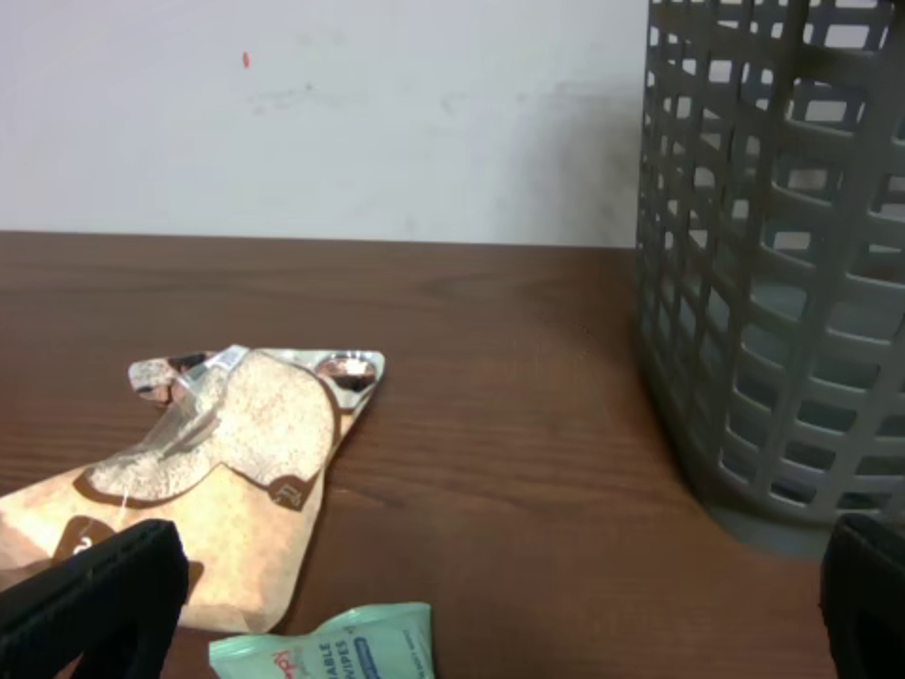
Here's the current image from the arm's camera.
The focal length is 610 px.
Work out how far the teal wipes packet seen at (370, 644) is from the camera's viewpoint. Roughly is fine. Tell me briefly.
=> It's about 226 mm away.
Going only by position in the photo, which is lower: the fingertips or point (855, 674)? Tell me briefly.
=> In the photo, point (855, 674) appears lower than the fingertips.
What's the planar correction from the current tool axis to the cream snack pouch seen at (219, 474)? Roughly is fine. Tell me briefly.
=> The gripper should go 128 mm left and 124 mm down.
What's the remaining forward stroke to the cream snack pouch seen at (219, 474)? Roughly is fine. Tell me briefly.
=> It's 177 mm.
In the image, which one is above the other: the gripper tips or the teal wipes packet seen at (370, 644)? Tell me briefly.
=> In the image, the gripper tips are above the teal wipes packet seen at (370, 644).
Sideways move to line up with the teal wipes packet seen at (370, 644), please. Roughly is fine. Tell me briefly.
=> My estimate is 38 mm left.
